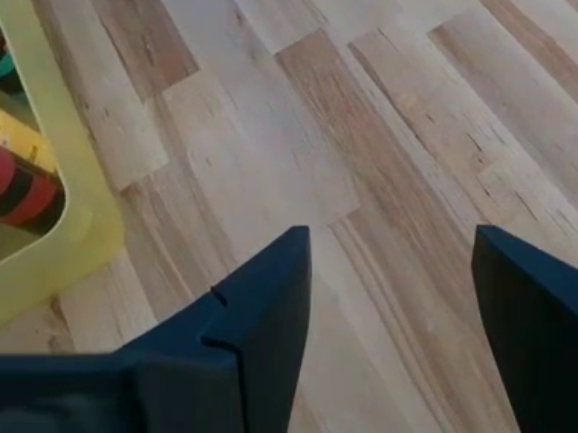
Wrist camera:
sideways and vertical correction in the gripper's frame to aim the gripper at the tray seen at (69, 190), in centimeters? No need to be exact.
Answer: 14 to the left / 4 down
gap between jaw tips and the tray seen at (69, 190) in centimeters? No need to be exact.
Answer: 18
